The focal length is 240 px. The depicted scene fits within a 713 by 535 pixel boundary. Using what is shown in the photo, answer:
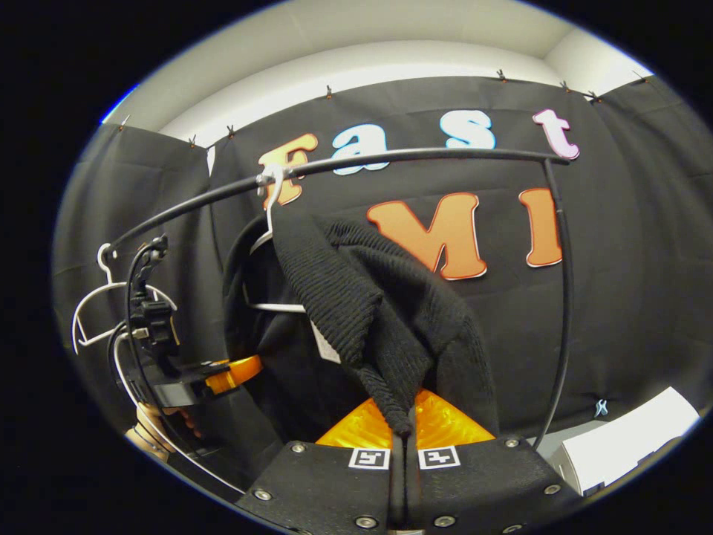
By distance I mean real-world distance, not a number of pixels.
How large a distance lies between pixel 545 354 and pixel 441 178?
918 millimetres

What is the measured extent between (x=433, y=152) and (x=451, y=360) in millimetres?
274

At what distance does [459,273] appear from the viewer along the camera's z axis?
751 millimetres

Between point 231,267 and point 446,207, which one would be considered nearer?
point 231,267

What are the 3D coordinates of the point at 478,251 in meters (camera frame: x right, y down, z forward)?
(0.414, -0.065, 0.722)

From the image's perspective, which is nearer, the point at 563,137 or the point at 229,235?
the point at 563,137

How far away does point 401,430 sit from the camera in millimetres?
82

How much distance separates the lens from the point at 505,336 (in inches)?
28.54

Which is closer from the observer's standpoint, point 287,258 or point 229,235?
point 287,258

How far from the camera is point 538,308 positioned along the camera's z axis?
2.221 feet

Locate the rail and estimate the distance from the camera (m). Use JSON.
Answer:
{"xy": [403, 157], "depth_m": 0.266}

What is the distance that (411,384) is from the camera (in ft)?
0.385

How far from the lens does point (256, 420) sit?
0.839 meters

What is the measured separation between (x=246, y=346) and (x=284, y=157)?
92.2 centimetres

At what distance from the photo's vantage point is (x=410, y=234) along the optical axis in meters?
0.781

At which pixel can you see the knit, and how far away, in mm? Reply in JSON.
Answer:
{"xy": [381, 328], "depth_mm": 140}

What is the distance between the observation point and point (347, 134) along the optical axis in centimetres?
83.0

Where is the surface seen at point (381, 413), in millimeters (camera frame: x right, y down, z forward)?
(9, 86, 100)

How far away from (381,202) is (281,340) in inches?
25.98

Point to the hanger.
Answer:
(269,215)
